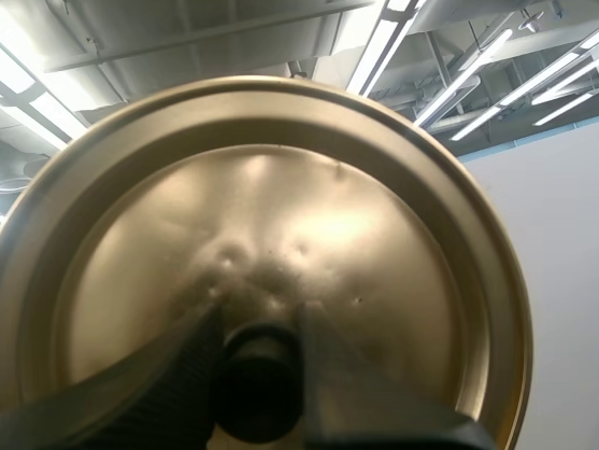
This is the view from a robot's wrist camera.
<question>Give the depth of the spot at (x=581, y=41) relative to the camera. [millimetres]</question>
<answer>3634 millimetres.</answer>
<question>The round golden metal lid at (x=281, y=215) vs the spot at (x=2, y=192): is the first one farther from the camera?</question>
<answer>No.</answer>
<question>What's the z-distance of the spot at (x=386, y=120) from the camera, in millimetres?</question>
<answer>143 millimetres.</answer>
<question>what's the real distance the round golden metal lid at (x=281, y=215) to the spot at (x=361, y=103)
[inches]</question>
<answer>1.9 inches.</answer>
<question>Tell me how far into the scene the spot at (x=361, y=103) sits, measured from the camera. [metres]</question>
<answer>0.142 metres.</answer>
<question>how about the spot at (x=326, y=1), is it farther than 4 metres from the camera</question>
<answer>No.</answer>
